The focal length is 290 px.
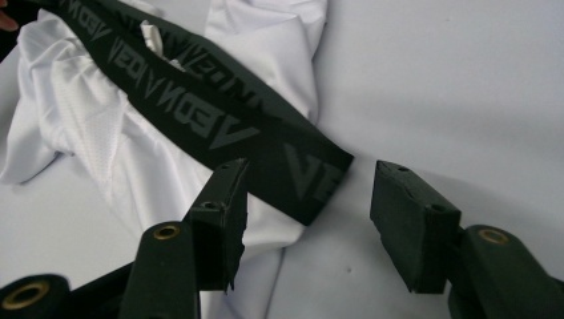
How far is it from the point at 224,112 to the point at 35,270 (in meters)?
0.196

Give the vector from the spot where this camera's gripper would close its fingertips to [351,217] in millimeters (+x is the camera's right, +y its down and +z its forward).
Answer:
(22, 19, 16)

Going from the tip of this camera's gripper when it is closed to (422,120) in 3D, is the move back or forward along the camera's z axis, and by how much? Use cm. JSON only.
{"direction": "forward", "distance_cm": 2.1}

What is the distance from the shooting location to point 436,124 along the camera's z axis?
0.426 feet

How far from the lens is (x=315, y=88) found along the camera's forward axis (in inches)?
6.39

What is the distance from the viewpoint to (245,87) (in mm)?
152

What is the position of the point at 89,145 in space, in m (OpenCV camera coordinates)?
(-0.131, -0.009, 0.196)

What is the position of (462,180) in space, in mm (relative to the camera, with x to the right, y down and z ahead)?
(73, 8, 116)

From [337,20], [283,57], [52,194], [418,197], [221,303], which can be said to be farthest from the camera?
[52,194]

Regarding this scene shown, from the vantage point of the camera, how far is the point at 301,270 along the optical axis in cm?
12.8

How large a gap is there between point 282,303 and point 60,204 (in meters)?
0.207

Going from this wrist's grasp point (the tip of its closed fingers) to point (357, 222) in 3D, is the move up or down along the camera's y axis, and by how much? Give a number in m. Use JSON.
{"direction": "down", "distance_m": 0.021}

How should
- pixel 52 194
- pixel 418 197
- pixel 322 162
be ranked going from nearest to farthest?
pixel 418 197
pixel 322 162
pixel 52 194

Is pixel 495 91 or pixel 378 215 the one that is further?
pixel 495 91

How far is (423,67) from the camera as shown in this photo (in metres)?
0.144

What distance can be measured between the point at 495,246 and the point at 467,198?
59mm

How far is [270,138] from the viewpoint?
4.77 inches

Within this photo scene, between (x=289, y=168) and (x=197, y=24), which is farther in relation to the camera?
(x=197, y=24)

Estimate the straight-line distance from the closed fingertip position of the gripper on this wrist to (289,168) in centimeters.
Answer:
0.7

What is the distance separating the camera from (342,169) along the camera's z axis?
0.414ft

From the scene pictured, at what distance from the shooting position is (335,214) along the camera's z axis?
13.2 centimetres

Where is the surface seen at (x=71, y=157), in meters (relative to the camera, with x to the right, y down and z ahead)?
(-0.183, -0.002, 0.250)

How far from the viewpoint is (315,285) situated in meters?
0.123

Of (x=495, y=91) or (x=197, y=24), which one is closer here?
(x=495, y=91)

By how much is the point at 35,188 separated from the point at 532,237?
344 millimetres

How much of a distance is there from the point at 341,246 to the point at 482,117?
0.082 meters

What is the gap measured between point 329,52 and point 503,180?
11.2cm
